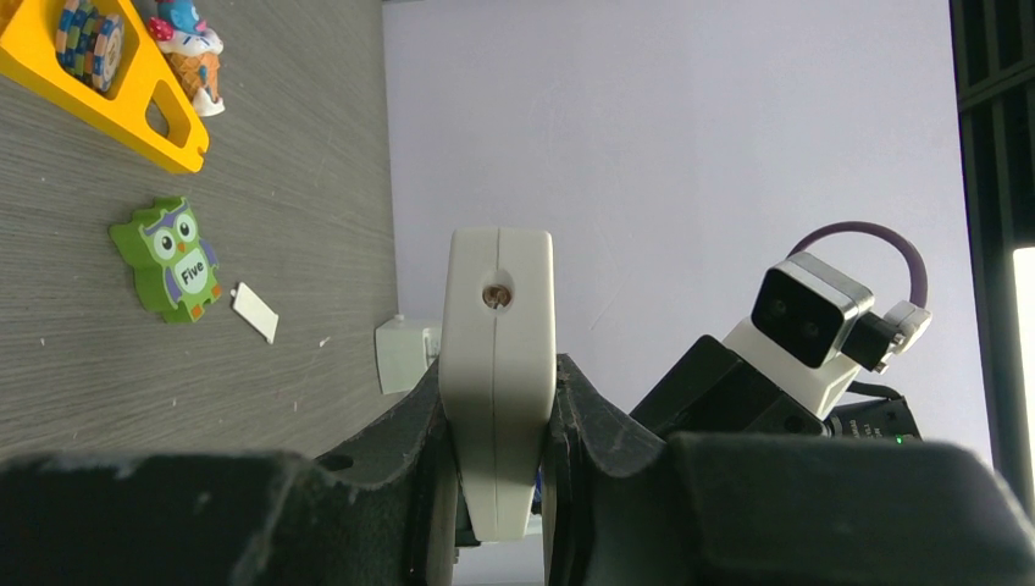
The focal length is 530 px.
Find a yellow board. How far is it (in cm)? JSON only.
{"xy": [104, 79], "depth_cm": 27.0}
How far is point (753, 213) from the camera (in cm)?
85.0
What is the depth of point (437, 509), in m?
0.083
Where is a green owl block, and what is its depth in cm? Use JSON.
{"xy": [171, 259], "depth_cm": 31.0}
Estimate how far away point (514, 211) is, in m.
0.868
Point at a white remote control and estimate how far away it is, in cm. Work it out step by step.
Location: (496, 354)
Endpoints: (438, 384), (555, 384)
Size in pixels = 555 - 438 = 117 px
Physical size ≈ 2.0 cm
Distance = focal length * physical size / size in pixels = 530 * 2.0 / 117 = 9.1 cm
